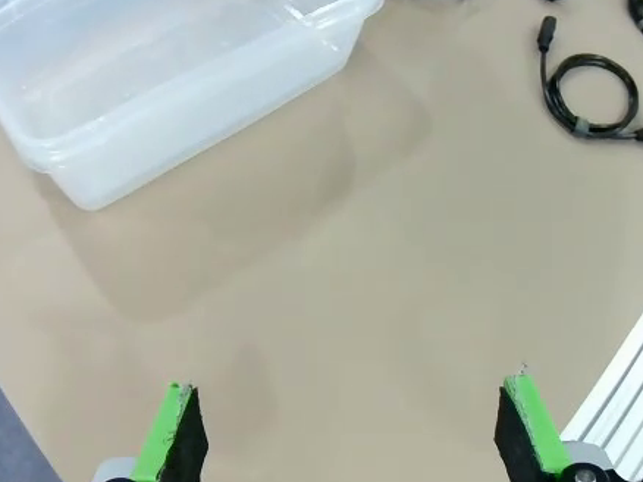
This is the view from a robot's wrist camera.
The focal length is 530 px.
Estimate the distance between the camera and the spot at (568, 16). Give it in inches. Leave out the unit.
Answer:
24.2
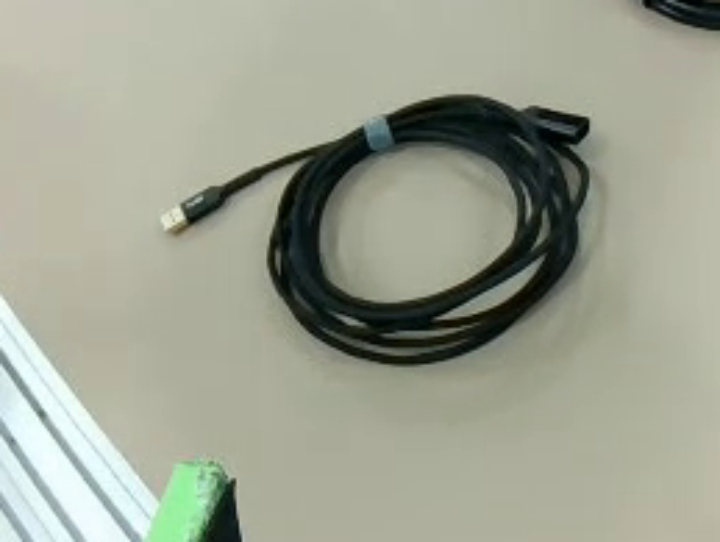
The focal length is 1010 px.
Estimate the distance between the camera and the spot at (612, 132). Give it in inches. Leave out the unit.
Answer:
19.2
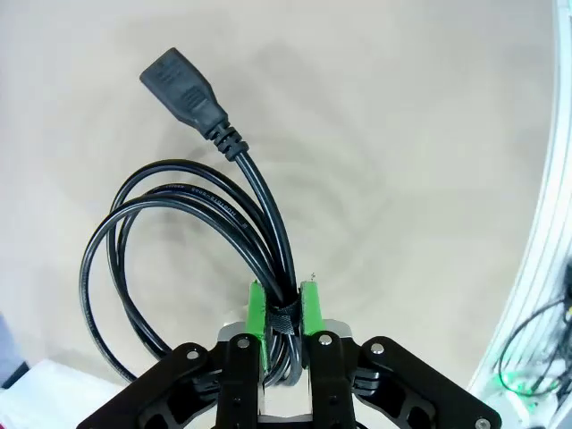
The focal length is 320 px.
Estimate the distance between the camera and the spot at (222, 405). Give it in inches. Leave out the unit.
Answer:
3.1
